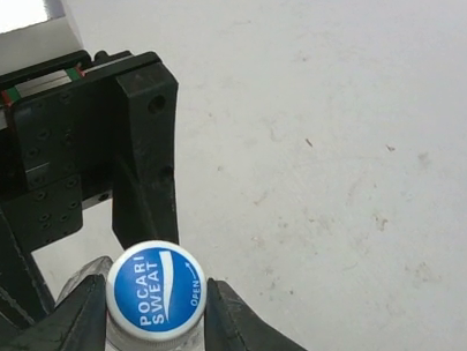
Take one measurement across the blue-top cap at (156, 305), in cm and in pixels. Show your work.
Physical size ≈ 2.9 cm
Opposite edges: (156, 240), (156, 343)
Apparent size = 343 − 240 = 103 px
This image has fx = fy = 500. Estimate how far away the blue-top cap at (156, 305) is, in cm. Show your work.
Distance from the camera = focal length × physical size / apparent size = 500 × 2.9 / 103 = 14.1 cm
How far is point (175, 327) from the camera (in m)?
0.139
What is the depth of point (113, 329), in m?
0.145
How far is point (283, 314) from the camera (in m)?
0.519
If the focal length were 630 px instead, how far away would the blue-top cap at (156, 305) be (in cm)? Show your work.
Distance from the camera = focal length × physical size / apparent size = 630 × 2.9 / 103 = 17.7 cm
